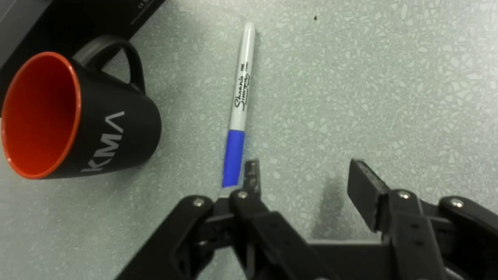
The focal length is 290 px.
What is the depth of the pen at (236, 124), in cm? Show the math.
Physical span ~ 13.0 cm
Edges: (229, 187), (250, 22)
Span in the image = sqrt((250 - 229)**2 + (187 - 22)**2) = 166 px
Depth = focal length * physical span / span in the image = 290 * 13.0 / 166 = 22.7 cm
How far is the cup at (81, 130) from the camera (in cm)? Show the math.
Physical span ~ 8.4 cm
Edges: (63, 55), (92, 175)
Span in the image = sqrt((92 - 63)**2 + (175 - 55)**2) = 123 px
Depth = focal length * physical span / span in the image = 290 * 8.4 / 123 = 19.8 cm
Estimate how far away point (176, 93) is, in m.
0.26
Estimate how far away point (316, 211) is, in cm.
19.5
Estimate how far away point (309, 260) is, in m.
0.08
